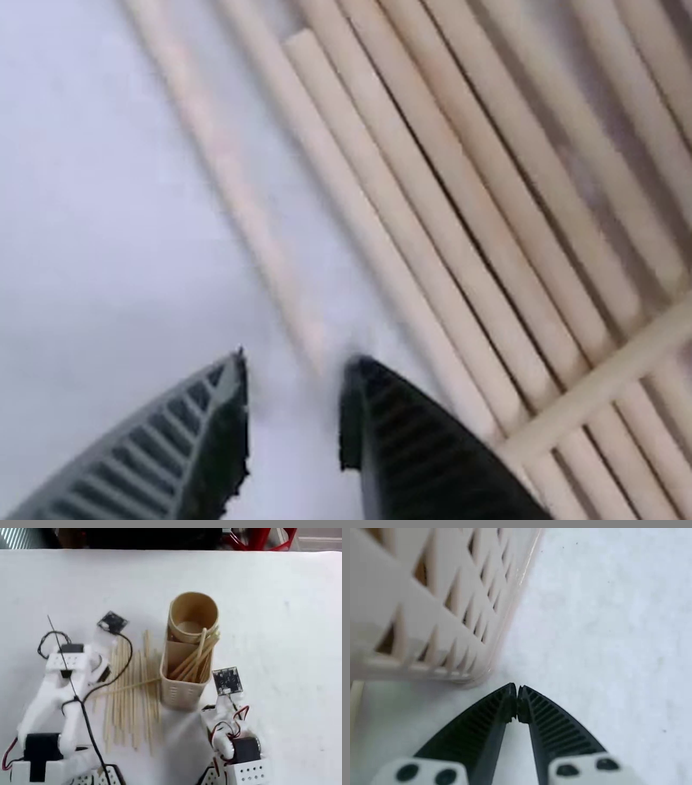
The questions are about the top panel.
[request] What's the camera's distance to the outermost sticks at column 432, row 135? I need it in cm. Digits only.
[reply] 13.1
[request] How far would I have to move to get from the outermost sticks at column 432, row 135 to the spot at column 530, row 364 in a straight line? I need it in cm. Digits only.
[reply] 4.4
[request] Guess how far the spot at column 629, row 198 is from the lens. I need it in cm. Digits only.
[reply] 13.1
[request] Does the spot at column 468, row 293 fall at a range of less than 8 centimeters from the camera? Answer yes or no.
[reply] No.
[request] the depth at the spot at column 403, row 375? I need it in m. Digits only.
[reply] 0.144
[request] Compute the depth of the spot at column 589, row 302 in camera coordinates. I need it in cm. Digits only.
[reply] 13.6
